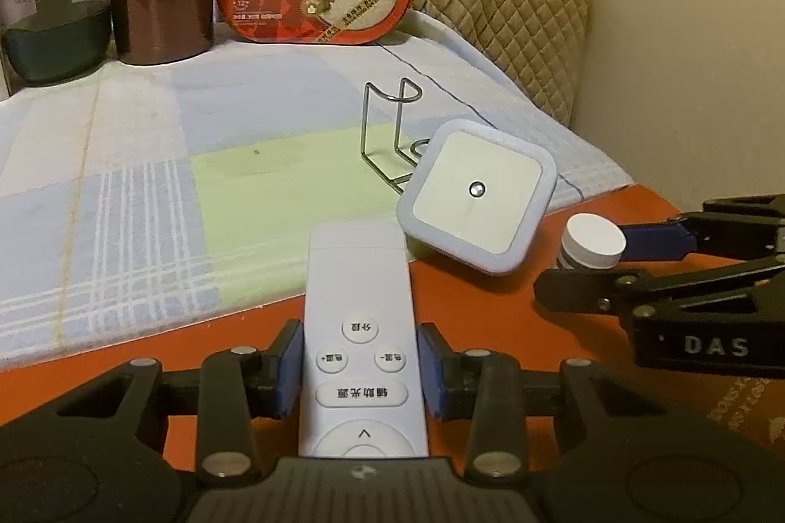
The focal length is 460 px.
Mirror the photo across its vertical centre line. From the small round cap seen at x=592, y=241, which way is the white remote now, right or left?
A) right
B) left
A) right

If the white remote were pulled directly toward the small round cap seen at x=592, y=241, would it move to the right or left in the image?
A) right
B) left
A) right

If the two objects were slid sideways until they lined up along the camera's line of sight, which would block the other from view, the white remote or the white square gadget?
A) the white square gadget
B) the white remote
B) the white remote

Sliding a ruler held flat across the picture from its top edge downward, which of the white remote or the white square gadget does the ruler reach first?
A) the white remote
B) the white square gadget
B) the white square gadget

